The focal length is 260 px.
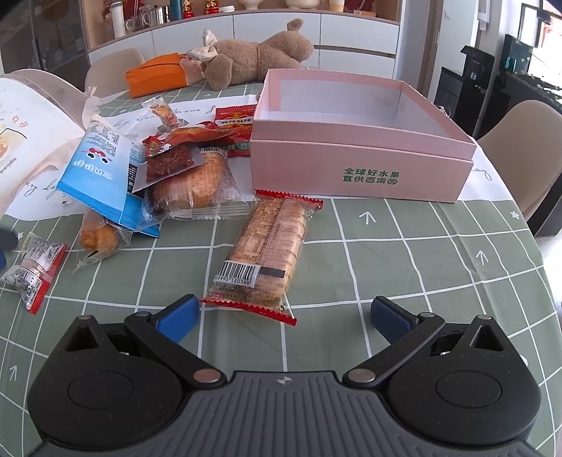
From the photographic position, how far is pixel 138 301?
0.154 metres

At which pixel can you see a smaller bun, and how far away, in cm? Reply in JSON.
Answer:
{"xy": [100, 235], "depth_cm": 16.1}

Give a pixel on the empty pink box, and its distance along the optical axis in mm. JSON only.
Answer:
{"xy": [361, 168], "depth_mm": 205}

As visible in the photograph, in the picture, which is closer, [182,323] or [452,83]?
[182,323]

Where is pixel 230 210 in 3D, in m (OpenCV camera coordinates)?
(-0.044, -0.021, 0.213)

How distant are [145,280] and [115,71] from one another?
1385mm

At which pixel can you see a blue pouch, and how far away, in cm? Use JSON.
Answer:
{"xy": [102, 172], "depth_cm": 16.3}

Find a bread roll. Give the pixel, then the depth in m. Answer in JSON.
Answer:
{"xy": [191, 186], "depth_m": 0.186}

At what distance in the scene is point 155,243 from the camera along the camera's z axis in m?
0.188

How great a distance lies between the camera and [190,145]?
0.221m

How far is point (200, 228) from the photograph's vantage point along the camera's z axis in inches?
7.86

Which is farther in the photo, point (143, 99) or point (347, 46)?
point (347, 46)

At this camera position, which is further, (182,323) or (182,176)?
(182,176)

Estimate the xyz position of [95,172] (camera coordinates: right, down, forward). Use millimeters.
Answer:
(-142, -48, 156)

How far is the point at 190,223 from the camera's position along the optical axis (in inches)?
7.99

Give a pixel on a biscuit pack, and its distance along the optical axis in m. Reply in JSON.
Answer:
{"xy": [268, 248], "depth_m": 0.157}

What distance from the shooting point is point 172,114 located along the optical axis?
313mm

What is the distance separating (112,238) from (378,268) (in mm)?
196

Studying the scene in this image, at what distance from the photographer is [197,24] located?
91.0 cm

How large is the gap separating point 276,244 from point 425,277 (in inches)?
4.33

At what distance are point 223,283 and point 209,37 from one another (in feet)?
1.737

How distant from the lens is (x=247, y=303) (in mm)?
139
